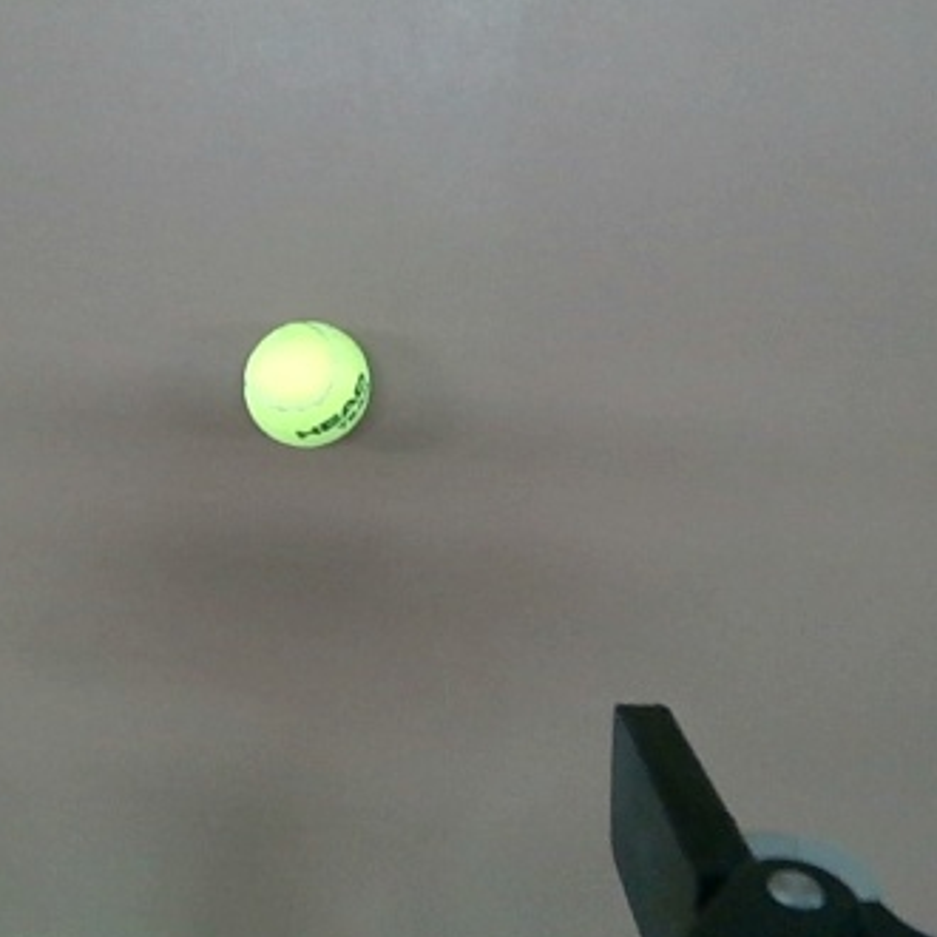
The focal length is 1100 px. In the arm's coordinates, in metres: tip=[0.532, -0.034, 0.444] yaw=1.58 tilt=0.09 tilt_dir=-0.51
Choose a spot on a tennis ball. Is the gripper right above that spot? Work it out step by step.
Tennis ball: at (310, 384)
Going straight down, the gripper lands at: (378, 286)
Error right in the picture: about -0.033 m
Error up in the picture: about -0.043 m
Picture right, in the arm's axes = (cos(yaw), sin(yaw)) = (cos(1.58), sin(1.58)) = (-0.009, 1.000)
Picture up, in the arm's axes = (-sin(yaw), cos(yaw)) = (-1.000, -0.009)
Move = error right * picture right + error up * picture up = -0.033 * (-0.009, 1.000) + (-0.043) * (-1.000, -0.009) = (0.043, -0.033) m
New position = tip + move = (0.532, -0.034) + (0.043, -0.033) = (0.575, -0.067) m
Length of the move = sqrt(0.043^2 + (-0.033)^2) = 0.054 m
Lined up (within 0.02 m)? 0.054 >= 0.02, so no
